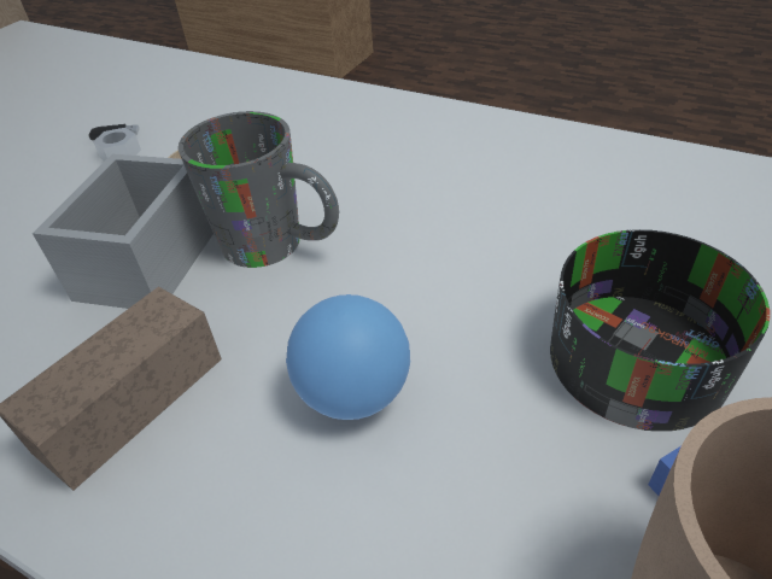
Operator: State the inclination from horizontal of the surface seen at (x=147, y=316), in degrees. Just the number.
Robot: 0
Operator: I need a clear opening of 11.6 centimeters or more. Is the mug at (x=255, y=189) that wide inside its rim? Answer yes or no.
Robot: No.
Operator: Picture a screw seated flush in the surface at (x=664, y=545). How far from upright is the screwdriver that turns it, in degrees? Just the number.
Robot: 88
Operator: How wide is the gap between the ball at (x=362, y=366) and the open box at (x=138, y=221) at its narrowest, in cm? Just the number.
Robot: 11.9
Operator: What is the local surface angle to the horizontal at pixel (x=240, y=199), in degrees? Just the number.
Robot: 86
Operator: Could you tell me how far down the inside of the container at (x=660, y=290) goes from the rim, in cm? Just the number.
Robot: 5.2
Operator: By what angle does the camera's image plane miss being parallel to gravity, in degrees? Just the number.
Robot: 43
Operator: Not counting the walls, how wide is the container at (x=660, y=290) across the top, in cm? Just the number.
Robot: 10.0
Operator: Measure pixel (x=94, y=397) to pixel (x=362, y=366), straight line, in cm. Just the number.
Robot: 13.6
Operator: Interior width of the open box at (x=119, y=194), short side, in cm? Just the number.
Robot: 5.5
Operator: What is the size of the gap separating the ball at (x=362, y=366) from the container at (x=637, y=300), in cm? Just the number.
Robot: 8.3
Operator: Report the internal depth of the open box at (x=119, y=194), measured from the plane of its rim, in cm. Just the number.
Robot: 5.3
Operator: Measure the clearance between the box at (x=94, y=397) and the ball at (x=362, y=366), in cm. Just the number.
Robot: 5.5
